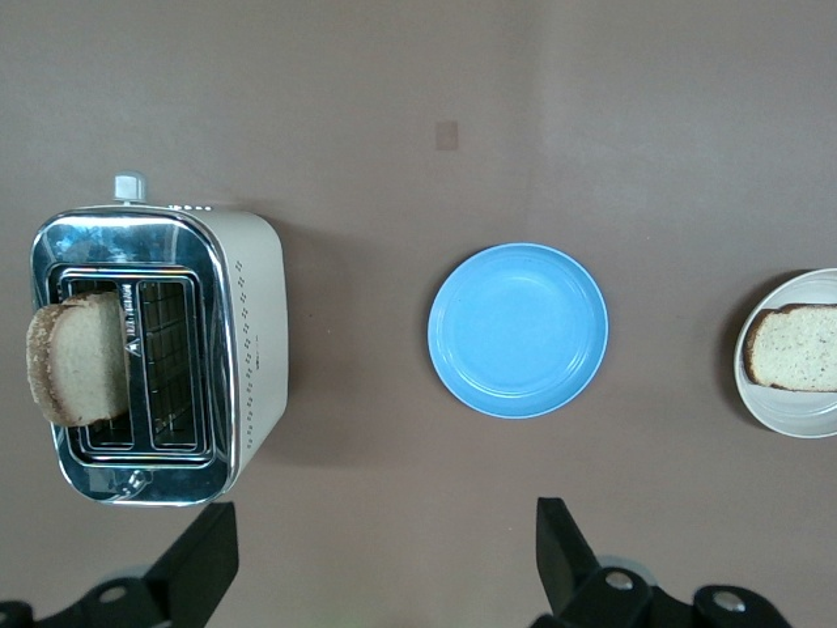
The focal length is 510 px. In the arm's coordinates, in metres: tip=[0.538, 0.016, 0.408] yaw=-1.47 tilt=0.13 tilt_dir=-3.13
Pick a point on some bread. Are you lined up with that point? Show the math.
Bread: at (76, 334)
Spot straight below the gripper: (417, 295)
Gap right in the picture ≈ -0.248 m
Gap up in the picture ≈ 0.012 m (as if seen from straight overhead; perspective puts the point's pixel below the landing spot)
Picture right, in the arm's axes = (cos(yaw), sin(yaw)) = (cos(-1.47), sin(-1.47)) = (0.101, -0.995)
Picture up, in the arm's axes = (-sin(yaw), cos(yaw)) = (0.995, 0.101)
Move = gap right × picture right + gap up × picture up = -0.248 × (0.101, -0.995) + 0.012 × (0.995, 0.101) = (-0.013, 0.248) m
New position = tip + move = (0.538, 0.016) + (-0.013, 0.248) = (0.525, 0.264) m
Length of the move = √((-0.013)² + 0.248²) = 0.248 m
Lined up (within 0.02 m)? 0.248 ≥ 0.02, so no
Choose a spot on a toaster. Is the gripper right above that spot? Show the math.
Toaster: at (196, 271)
Spot straight below the gripper: (417, 295)
Gap right in the picture ≈ -0.162 m
Gap up in the picture ≈ 0.054 m
Picture right, in the arm's axes = (cos(yaw), sin(yaw)) = (cos(-1.47), sin(-1.47)) = (0.101, -0.995)
Picture up, in the arm's axes = (-sin(yaw), cos(yaw)) = (0.995, 0.101)
Move = gap right × picture right + gap up × picture up = -0.162 × (0.101, -0.995) + 0.054 × (0.995, 0.101) = (0.037, 0.167) m
New position = tip + move = (0.538, 0.016) + (0.037, 0.167) = (0.575, 0.183) m
Length of the move = √(0.037² + 0.167²) = 0.171 m
Lined up (within 0.02 m)? 0.171 ≥ 0.02, so no
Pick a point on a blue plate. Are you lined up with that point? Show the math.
Blue plate: at (518, 314)
Spot straight below the gripper: (417, 295)
Gap right in the picture ≈ 0.113 m
Gap up in the picture ≈ -0.023 m
Picture right, in the arm's axes = (cos(yaw), sin(yaw)) = (cos(-1.47), sin(-1.47)) = (0.101, -0.995)
Picture up, in the arm's axes = (-sin(yaw), cos(yaw)) = (0.995, 0.101)
Move = gap right × picture right + gap up × picture up = 0.113 × (0.101, -0.995) + (-0.023) × (0.995, 0.101) = (-0.011, -0.115) m
New position = tip + move = (0.538, 0.016) + (-0.011, -0.115) = (0.527, -0.099) m
Length of the move = √((-0.011)² + (-0.115)²) = 0.116 m
Lined up (within 0.02 m)? 0.116 ≥ 0.02, so no
